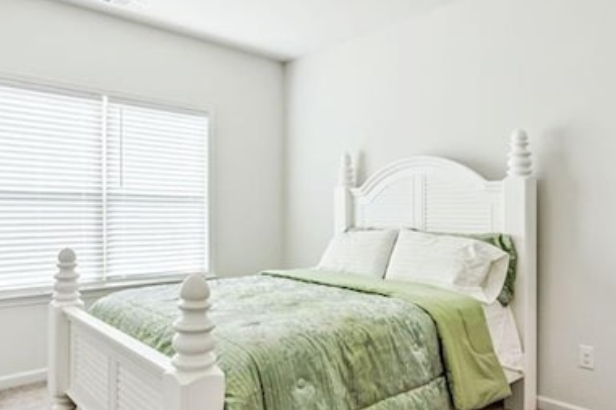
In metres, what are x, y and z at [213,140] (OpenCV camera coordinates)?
(-0.80, -0.54, 4.08)

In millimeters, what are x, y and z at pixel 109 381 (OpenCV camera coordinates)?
(-826, 734, 1998)

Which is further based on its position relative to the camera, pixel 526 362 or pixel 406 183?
pixel 406 183

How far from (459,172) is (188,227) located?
2141 millimetres

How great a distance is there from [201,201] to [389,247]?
169 cm

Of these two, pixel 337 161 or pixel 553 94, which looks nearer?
pixel 553 94

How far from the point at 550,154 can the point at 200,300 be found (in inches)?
88.2

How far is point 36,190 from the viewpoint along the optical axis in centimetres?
317

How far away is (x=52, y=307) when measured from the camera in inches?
95.6

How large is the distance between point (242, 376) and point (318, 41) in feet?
10.3

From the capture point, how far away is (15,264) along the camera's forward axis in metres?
3.08

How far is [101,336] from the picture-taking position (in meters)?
2.02

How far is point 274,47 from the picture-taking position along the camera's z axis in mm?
4195

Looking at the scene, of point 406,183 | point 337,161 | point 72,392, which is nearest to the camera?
point 72,392

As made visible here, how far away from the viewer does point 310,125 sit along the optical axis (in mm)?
4356

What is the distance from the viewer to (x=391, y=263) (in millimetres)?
3019

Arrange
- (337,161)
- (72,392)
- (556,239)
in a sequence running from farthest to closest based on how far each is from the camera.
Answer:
(337,161), (556,239), (72,392)

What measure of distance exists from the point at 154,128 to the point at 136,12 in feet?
2.75

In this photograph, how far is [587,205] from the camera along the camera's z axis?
8.74 ft

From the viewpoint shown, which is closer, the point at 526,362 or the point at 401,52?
the point at 526,362

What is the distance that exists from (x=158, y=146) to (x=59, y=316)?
1.71m

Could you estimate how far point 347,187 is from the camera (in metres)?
3.84

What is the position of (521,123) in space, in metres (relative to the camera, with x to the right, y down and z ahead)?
(1.25, -0.48, 2.94)
